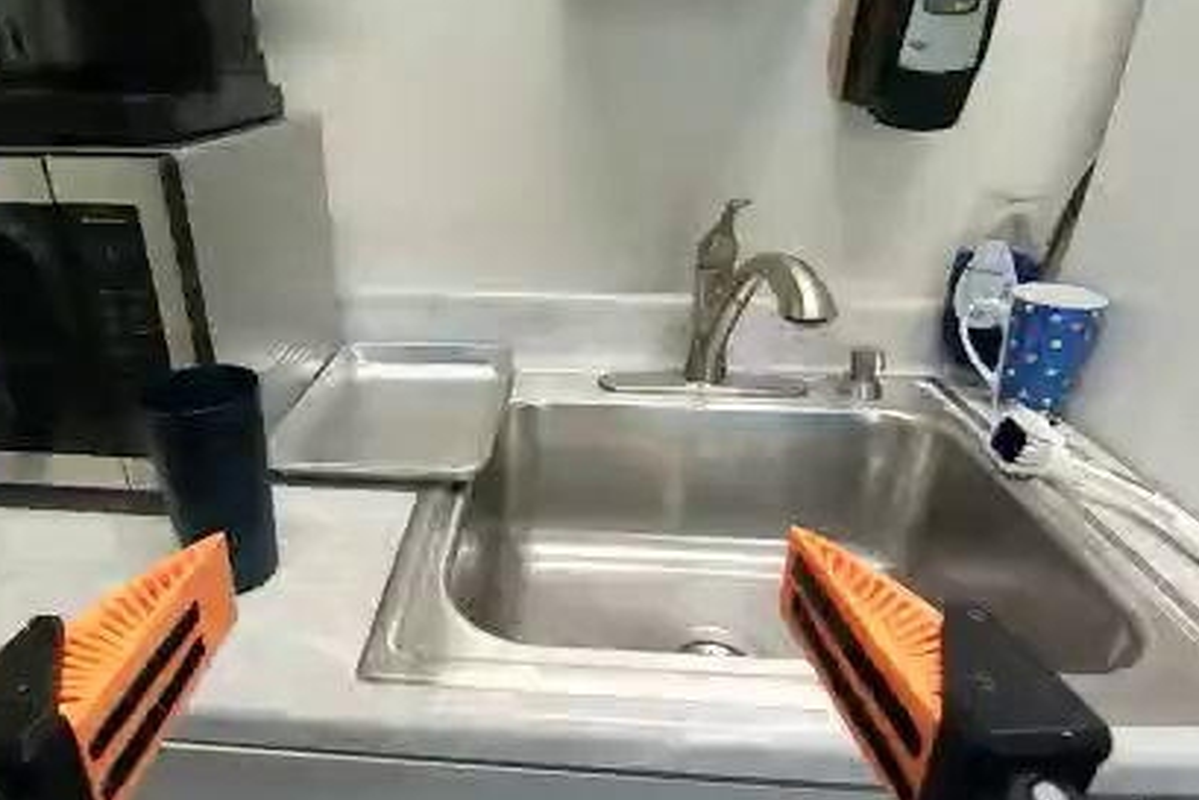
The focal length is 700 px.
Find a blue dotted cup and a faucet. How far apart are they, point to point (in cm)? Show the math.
Blue dotted cup: pixel (1050, 335), depth ~ 76.4 cm
Faucet: pixel (725, 276), depth ~ 81.4 cm
Gap across the image ~ 35.3 cm
Depth gap = 81.4 - 76.4 = 5.0 cm
Distance = sqrt(gap across the image**2 + depth gap**2) = sqrt(35.3**2 + 5.0**2) = 35.7 cm
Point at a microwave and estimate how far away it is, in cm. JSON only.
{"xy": [68, 276], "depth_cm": 55.3}
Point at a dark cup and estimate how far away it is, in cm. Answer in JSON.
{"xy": [203, 423], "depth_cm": 48.8}
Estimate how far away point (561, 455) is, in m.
0.881
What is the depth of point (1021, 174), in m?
0.842
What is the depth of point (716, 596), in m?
0.845
